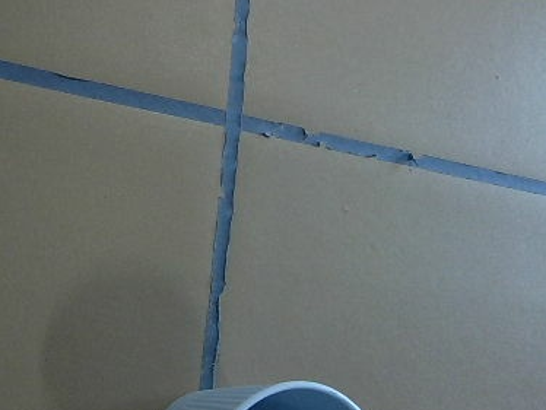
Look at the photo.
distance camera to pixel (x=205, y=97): 39.3cm
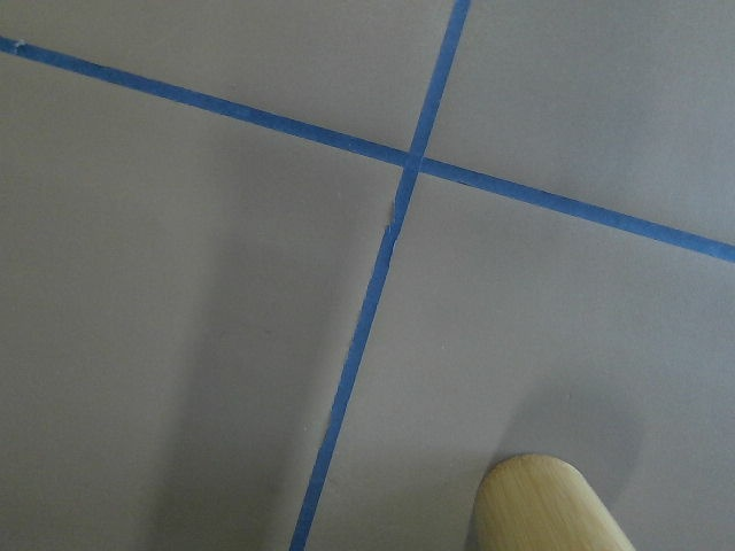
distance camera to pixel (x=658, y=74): 33.9cm
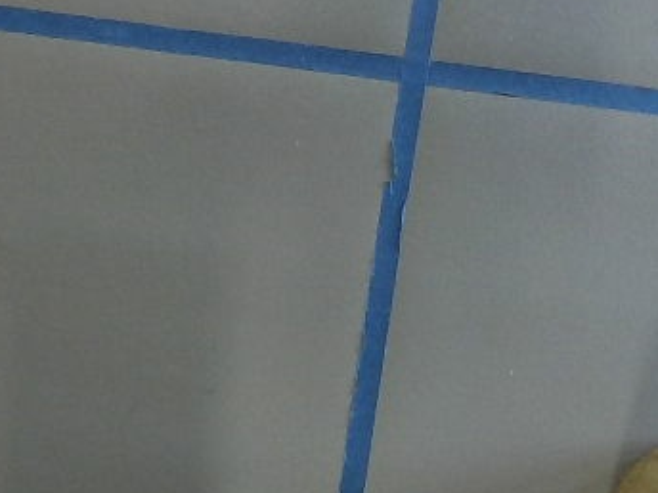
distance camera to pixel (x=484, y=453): 35.9cm
